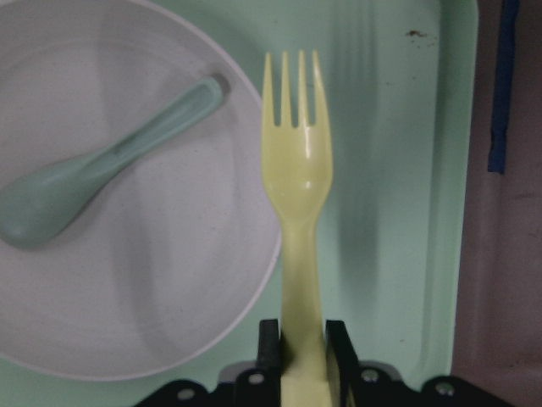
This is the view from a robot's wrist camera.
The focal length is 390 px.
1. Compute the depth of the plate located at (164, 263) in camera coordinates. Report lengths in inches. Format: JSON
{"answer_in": 9}
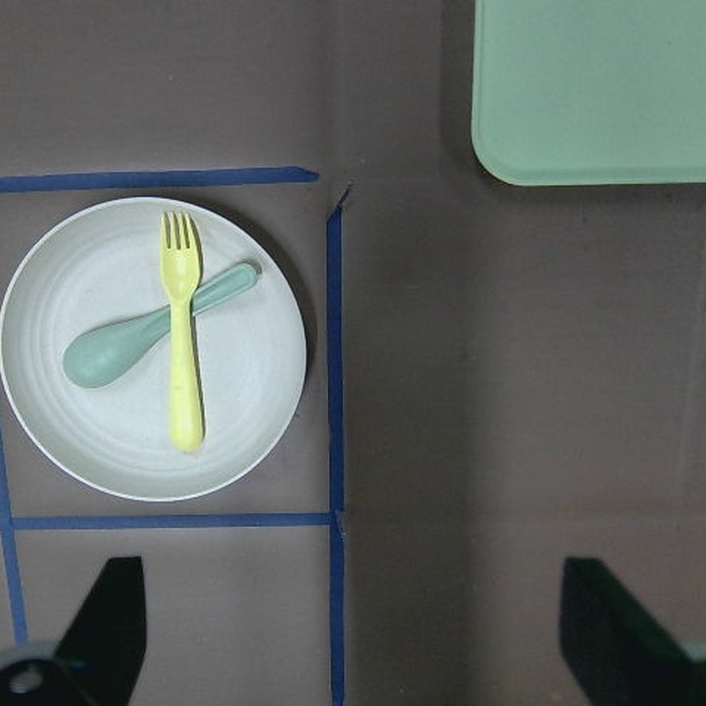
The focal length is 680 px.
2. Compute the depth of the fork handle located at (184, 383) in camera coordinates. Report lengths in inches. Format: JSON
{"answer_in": 18}
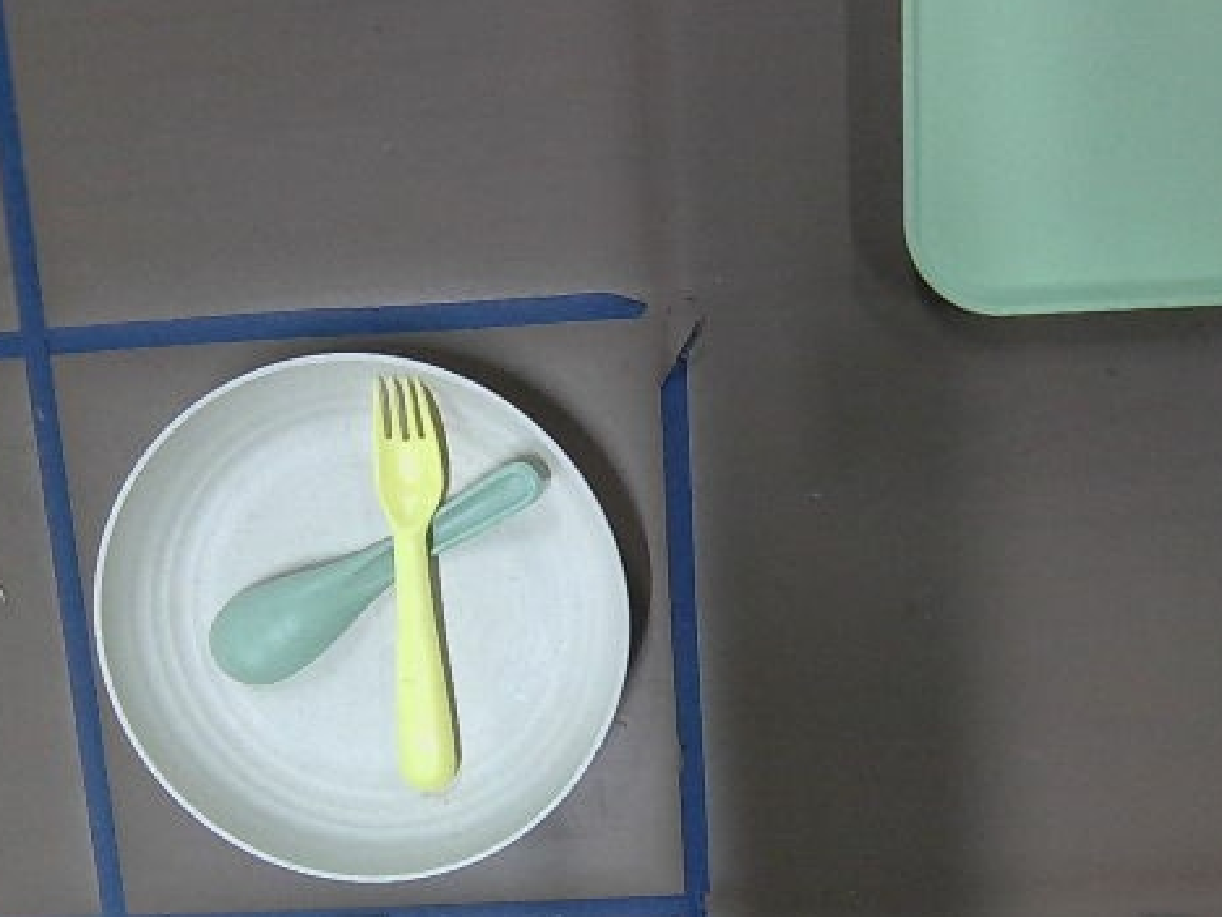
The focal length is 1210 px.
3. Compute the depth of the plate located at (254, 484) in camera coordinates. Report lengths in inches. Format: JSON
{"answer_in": 18}
